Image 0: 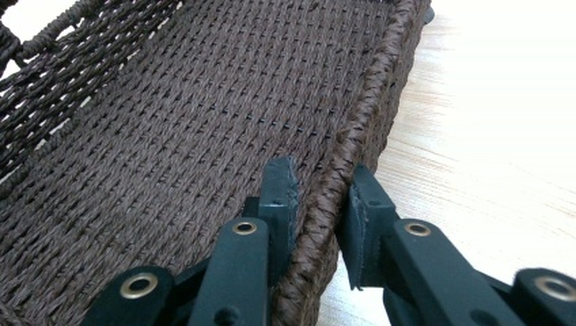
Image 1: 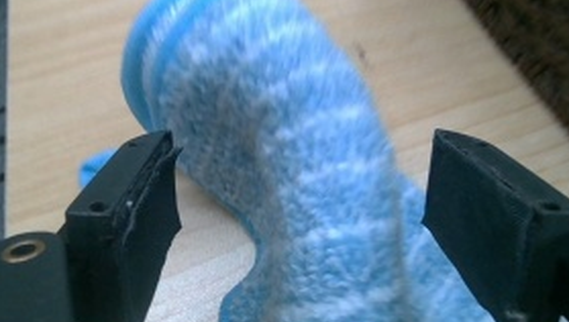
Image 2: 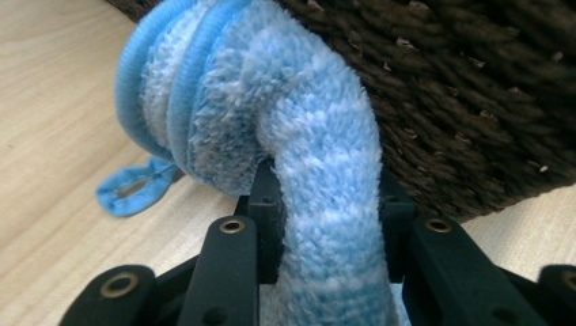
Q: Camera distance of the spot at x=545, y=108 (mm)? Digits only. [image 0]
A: 226
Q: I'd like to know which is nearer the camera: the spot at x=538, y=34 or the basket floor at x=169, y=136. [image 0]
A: basket floor at x=169, y=136
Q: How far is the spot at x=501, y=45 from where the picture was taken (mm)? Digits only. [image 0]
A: 265
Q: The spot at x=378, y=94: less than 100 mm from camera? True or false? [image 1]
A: false
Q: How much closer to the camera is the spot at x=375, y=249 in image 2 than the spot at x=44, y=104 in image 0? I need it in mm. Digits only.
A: 147
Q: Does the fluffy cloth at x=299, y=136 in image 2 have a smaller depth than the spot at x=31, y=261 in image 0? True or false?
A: true
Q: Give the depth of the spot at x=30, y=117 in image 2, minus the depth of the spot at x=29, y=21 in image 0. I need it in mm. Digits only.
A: -206
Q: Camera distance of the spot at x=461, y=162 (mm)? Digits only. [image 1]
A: 90
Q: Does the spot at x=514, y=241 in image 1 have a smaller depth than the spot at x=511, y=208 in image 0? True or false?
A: true
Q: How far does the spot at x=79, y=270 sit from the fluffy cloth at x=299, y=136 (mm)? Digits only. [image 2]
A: 117
